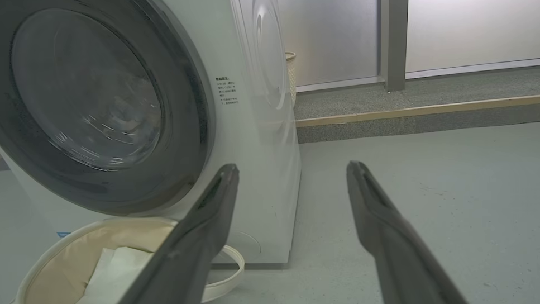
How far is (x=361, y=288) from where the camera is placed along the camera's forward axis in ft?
2.001

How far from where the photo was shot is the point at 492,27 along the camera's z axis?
1.166m

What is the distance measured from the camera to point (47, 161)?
59.0 cm

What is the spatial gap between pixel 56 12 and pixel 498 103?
55.84 inches

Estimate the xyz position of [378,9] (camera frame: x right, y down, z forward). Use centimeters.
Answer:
(51.4, -67.3, 121.7)

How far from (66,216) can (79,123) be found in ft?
0.811

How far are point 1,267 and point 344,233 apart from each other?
42.35 inches

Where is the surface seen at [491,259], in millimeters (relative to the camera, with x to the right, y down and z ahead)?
(510, 249, 600)

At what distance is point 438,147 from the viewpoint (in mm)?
1019

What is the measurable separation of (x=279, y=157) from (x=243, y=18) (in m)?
0.314

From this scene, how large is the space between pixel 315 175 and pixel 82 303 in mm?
728

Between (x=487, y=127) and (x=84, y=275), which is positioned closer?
(x=84, y=275)

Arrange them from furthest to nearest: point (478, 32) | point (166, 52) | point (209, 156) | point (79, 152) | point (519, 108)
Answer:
point (478, 32)
point (519, 108)
point (79, 152)
point (209, 156)
point (166, 52)

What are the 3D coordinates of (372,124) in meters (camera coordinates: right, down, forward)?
(0.446, -0.119, 1.160)

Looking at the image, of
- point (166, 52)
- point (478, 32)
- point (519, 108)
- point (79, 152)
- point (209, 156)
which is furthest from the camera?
point (478, 32)

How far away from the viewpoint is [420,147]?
1.050 metres

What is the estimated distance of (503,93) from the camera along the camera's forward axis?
106.3cm

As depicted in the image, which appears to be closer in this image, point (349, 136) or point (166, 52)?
point (166, 52)

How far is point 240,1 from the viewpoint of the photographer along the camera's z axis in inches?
16.81

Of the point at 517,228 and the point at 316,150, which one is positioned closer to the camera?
the point at 517,228

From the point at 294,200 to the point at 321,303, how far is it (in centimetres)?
26.4

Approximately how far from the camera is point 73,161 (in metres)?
0.602

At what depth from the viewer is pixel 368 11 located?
1.228 meters
